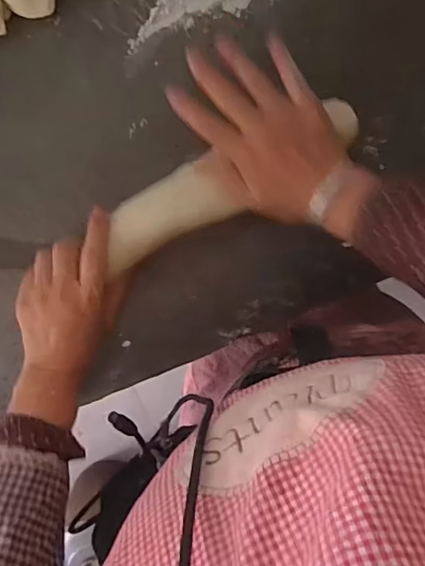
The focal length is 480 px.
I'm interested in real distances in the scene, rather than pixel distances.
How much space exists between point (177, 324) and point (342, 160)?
0.25 meters

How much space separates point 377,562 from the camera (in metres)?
0.18

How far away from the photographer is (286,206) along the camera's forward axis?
42.6cm

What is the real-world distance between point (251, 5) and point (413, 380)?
37.5cm

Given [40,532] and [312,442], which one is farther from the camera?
[40,532]

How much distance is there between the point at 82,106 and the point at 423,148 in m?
0.35

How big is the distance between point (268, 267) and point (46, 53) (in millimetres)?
316

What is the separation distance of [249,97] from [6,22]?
25.1cm

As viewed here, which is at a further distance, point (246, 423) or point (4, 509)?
point (4, 509)

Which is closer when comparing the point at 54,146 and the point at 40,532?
the point at 40,532

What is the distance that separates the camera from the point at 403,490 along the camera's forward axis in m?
0.21

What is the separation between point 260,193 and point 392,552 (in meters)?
0.30

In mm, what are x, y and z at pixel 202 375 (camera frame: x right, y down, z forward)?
(-18, 139, 756)

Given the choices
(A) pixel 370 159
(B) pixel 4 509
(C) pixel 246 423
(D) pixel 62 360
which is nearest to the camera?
(C) pixel 246 423

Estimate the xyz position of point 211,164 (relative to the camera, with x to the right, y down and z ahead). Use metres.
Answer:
(-0.001, -0.110, 0.435)

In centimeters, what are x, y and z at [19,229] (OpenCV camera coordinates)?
(-20.7, -5.8, 49.8)

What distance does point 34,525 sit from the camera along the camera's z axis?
38.8cm

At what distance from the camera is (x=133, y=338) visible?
1.777 feet

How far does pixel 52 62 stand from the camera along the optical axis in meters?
0.45

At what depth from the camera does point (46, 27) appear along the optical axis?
1.451 feet

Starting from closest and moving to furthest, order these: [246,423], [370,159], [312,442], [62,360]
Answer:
[312,442]
[246,423]
[62,360]
[370,159]

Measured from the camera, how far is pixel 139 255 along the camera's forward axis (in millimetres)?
456

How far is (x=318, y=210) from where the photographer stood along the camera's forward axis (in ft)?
1.38
